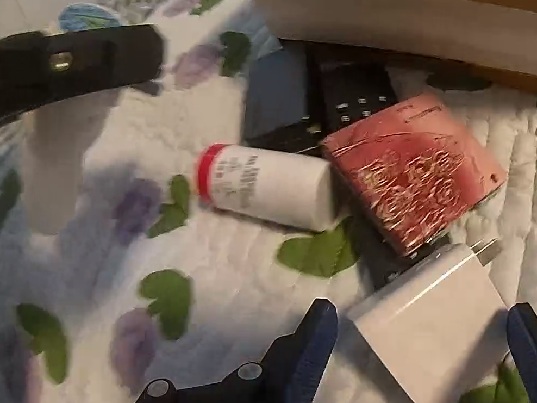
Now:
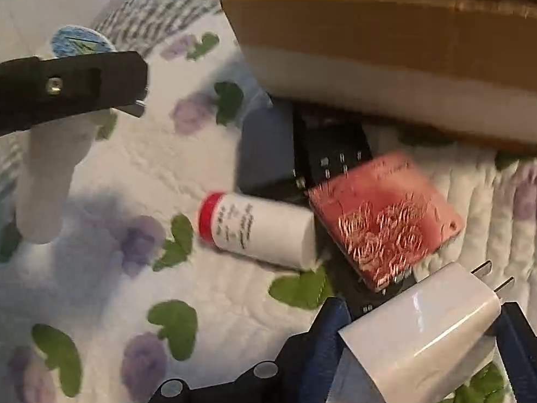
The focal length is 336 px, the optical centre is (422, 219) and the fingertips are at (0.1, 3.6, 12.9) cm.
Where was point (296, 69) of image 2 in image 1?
[309, 6]
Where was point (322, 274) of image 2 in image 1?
[340, 234]
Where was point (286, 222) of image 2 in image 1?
[297, 176]
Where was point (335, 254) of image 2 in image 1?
[355, 211]
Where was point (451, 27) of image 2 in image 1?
out of view
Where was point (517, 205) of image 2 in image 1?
out of view
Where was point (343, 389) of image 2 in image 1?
[364, 374]
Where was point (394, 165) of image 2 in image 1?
[423, 108]
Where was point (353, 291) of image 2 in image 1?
[377, 255]
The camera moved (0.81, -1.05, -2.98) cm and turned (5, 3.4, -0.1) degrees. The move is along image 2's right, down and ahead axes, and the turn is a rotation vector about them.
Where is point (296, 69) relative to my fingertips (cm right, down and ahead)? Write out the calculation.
In image 1: (309, 6)
Lens distortion: too large to triangulate
Estimated depth ≈ 18.6 cm
Right of the camera ≈ -8.0 cm
Down from the camera ≈ -9.5 cm
From the fingertips = (right, down, depth) - fingertips = (-8.0, -9.5, 18.6) - (0.1, 3.6, 12.9) = (-8.1, -13.1, 5.7) cm
Would the fingertips close on that exact spot? no
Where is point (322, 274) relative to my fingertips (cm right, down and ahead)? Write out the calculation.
In image 1: (340, 234)
Lens distortion: too large to triangulate
Estimated depth ≈ 18.7 cm
Right of the camera ≈ -5.8 cm
Down from the camera ≈ 3.2 cm
From the fingertips = (right, down, depth) - fingertips = (-5.8, 3.2, 18.7) - (0.1, 3.6, 12.9) = (-5.9, -0.4, 5.8) cm
Would the fingertips close on that exact spot? no
